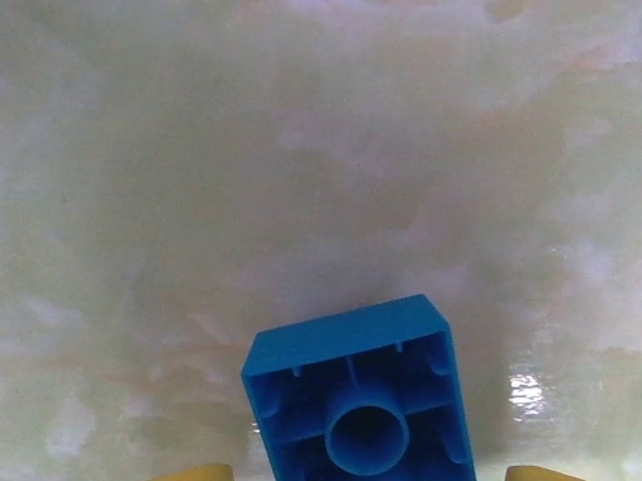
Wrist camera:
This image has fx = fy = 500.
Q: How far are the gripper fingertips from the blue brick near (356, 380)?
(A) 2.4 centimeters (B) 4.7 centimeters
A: A
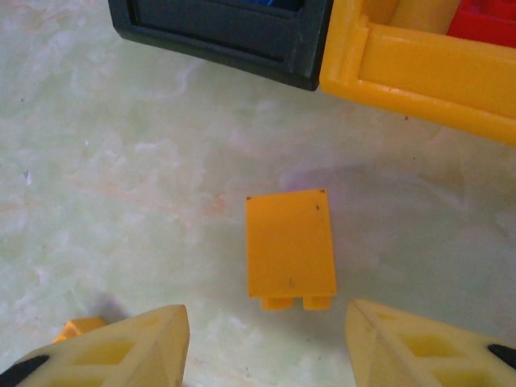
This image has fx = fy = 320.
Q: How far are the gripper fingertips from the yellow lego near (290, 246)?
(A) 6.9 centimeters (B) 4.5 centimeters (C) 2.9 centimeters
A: C
